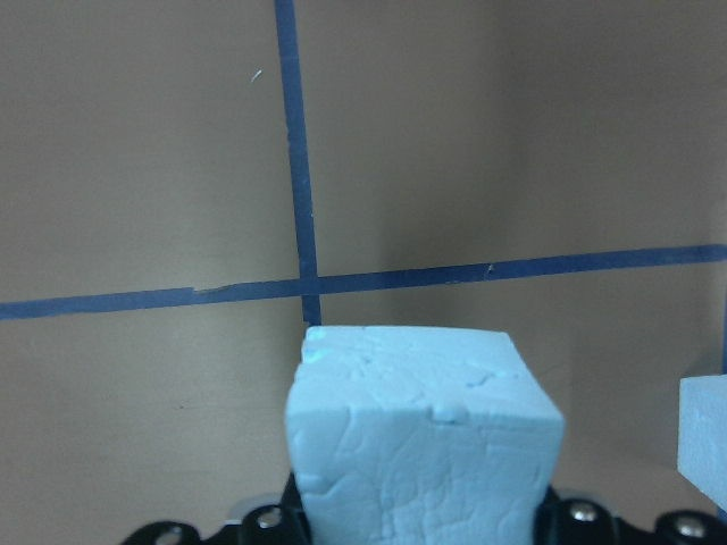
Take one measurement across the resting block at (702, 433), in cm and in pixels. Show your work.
True span ≈ 6.4 cm
Edges: (702, 377), (702, 491)
Apparent span = 491 - 377 = 114 px
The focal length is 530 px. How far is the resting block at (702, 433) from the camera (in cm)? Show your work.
Distance = focal length × true span / apparent span = 530 × 6.4 / 114 = 29.8 cm
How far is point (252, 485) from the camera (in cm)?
31.1
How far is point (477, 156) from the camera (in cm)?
28.5
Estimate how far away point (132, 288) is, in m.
0.292
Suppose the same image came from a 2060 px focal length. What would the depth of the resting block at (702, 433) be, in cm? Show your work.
Distance = focal length × true span / apparent span = 2060 × 6.4 / 114 = 115.6 cm
